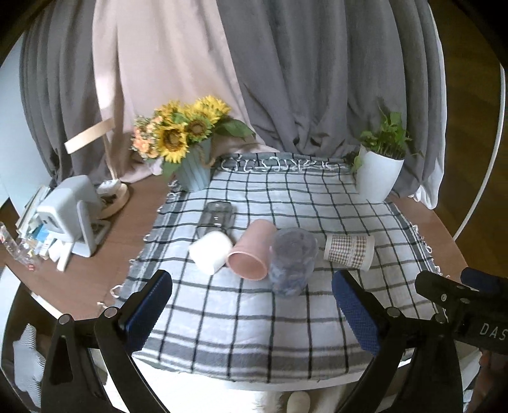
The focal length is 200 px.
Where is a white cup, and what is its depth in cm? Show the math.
Pixel: (211, 252)
Edge pixels: (201, 237), (223, 265)
Apparent size = sqrt((223 - 201)**2 + (265 - 237)**2) = 36 px
True size ~ 6.3 cm
Distance from the camera = focal length * true size / apparent size = 200 * 6.3 / 36 = 35.0 cm
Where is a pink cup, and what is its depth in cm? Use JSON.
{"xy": [252, 254], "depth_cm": 30.0}
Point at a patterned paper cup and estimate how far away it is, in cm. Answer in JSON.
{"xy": [349, 251], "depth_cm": 31.4}
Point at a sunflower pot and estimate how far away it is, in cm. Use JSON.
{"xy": [190, 168], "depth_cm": 50.5}
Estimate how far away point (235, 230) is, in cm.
43.9
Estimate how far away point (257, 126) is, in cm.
63.2
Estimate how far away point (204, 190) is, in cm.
57.1
